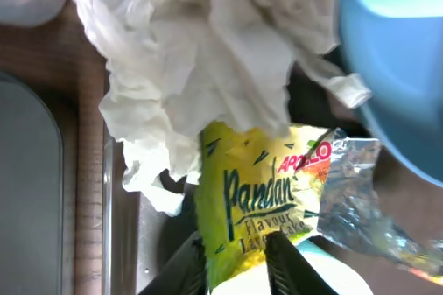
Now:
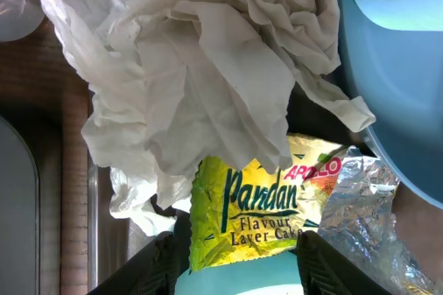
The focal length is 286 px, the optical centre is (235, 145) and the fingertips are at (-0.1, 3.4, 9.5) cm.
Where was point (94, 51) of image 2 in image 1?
[114, 29]
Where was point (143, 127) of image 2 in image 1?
[155, 103]
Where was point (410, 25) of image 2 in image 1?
[407, 10]
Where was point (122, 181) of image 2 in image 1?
[134, 157]
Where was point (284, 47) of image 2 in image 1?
[286, 28]
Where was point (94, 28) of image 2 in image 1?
[113, 10]
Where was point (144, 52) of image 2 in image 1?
[158, 29]
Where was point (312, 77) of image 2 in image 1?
[311, 57]
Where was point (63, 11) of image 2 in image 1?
out of view
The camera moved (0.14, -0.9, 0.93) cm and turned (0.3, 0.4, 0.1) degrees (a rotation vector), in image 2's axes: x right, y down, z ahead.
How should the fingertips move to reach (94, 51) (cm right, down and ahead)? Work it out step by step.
Match in image 1: (114, 29)
Lens distortion: small
Without the rotation = (114, 29) rotated by (-0.3, -0.4, -0.1) degrees = (112, 31)
Parallax in y = 31 - 51 = -20 px
Pixels from centre = 31 - 145 = -114 px
Depth = (focal length * move down - pixels from centre * move ahead) / parallax = (286 * (-0.9) - (-114) * 0.93) / (-20) = (-257.4 - (-106.02)) / (-20) = -151.38 / (-20) = 7.6 cm
Right of the camera = (x - centre x) * depth / focal length = (94 - 235) * 7.6 / 286 = -3.7 cm
Down from the camera = (y - centre y) * depth / focal length = (51 - 145) * 7.6 / 286 = -2.5 cm
From the fingertips = (right, down, depth) - fingertips = (-3.7, -2.5, 7.6) - (-0.1, 3.4, 9.5) = (-3.6, -5.9, -1.9) cm
Between the fingers? no
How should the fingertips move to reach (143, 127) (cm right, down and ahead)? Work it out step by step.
Match in image 1: (155, 103)
Lens distortion: small
Without the rotation = (155, 103) rotated by (-0.3, -0.4, -0.1) degrees = (153, 105)
Parallax in y = 105 - 127 = -22 px
Pixels from centre = 105 - 145 = -40 px
Depth = (focal length * move down - pixels from centre * move ahead) / parallax = (286 * (-0.9) - (-40) * 0.93) / (-22) = (-257.4 - (-37.2)) / (-22) = -220.2 / (-22) = 10.0 cm
Right of the camera = (x - centre x) * depth / focal length = (143 - 235) * 10.0 / 286 = -3.2 cm
Down from the camera = (y - centre y) * depth / focal length = (127 - 145) * 10.0 / 286 = -0.6 cm
From the fingertips = (right, down, depth) - fingertips = (-3.2, -0.6, 10.0) - (-0.1, 3.4, 9.5) = (-3.1, -4.0, 0.5) cm
Between the fingers? no
